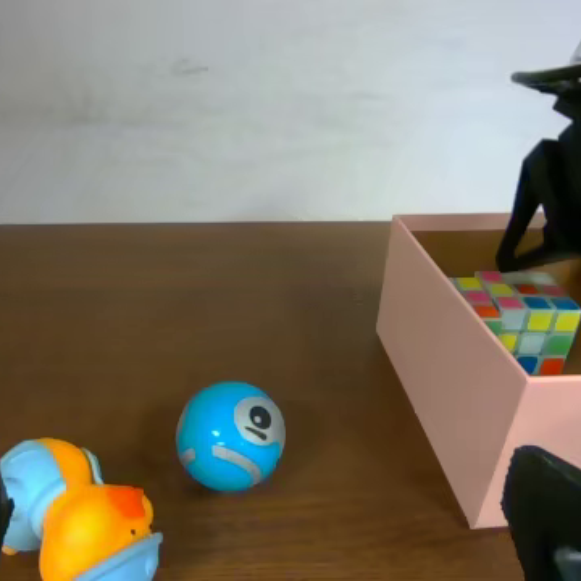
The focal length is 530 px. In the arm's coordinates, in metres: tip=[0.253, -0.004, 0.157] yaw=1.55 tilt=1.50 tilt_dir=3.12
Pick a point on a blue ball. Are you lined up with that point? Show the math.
Blue ball: pixel (229, 425)
Going straight down, the gripper lands: below the image
Gap right in the image ≈ -0.014 m
Gap up in the image ≈ 0.127 m
Image right, in the arm's axes = (cos(yaw), sin(yaw)) = (cos(1.55), sin(1.55)) = (0.021, 1.000)
Image up, in the arm's axes = (-sin(yaw), cos(yaw)) = (-1.000, 0.021)
Move = gap right × image right + gap up × image up = -0.014 × (0.021, 1.000) + 0.127 × (-1.000, 0.021) = (-0.127, -0.011) m
Target = tip + move = (0.253, -0.004) + (-0.127, -0.011) = (0.126, -0.015) m
Distance to move = √((-0.127)² + (-0.011)²) = 0.127 m
Lined up (within 0.02 m)? 0.127 ≥ 0.02, so no
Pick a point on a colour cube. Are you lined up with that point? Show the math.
Colour cube: pixel (526, 309)
Going straight down, the gripper lands: below the image
Gap right in the image ≈ 0.173 m
Gap up in the image ≈ 0.223 m
Image right, in the arm's axes = (cos(yaw), sin(yaw)) = (cos(1.55), sin(1.55)) = (0.021, 1.000)
Image up, in the arm's axes = (-sin(yaw), cos(yaw)) = (-1.000, 0.021)
Move = gap right × image right + gap up × image up = 0.173 × (0.021, 1.000) + 0.223 × (-1.000, 0.021) = (-0.219, 0.178) m
Target = tip + move = (0.253, -0.004) + (-0.219, 0.178) = (0.034, 0.174) m
Distance to move = √((-0.219)² + 0.178²) = 0.282 m
Lined up (within 0.02 m)? 0.282 ≥ 0.02, so no
